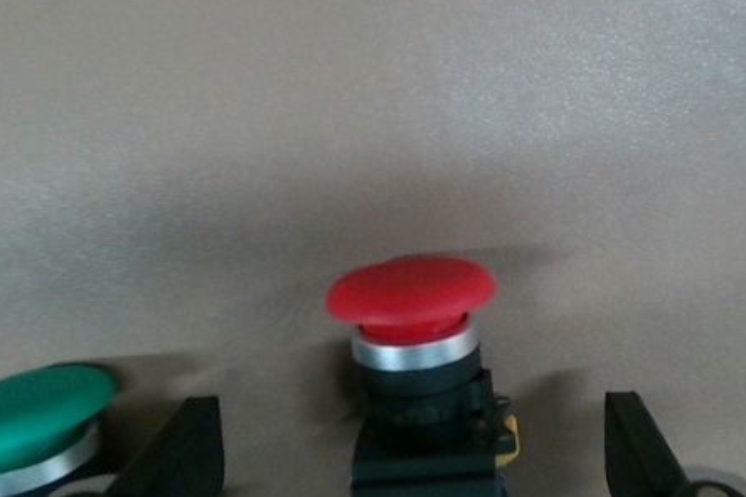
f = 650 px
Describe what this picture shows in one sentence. A red mushroom-head push button with a silver collar and black base stands on a greyish-brown surface between two black gripper fingers, with a similar green button partly in view at the left.
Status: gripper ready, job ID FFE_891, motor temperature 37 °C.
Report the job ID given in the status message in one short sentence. The job ID is FFE_891.
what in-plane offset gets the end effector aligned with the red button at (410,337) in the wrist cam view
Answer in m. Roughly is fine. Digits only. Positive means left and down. 0.00, -0.02
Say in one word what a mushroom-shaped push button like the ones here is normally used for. Pressing
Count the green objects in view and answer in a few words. One green object
